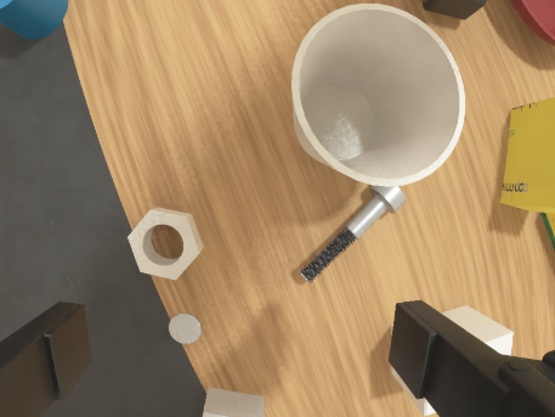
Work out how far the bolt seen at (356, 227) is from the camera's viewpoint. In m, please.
About 0.221 m.
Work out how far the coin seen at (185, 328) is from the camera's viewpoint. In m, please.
About 0.233 m.
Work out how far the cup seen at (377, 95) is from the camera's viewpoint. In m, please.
About 0.216 m.
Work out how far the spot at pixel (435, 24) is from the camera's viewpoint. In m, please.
About 0.234 m.
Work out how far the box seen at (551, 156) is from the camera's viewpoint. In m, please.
About 0.194 m.
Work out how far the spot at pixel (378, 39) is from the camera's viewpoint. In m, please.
About 0.167 m.
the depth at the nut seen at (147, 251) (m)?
It's roughly 0.215 m from the lens.
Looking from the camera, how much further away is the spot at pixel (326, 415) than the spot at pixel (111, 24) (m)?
0.033 m behind.
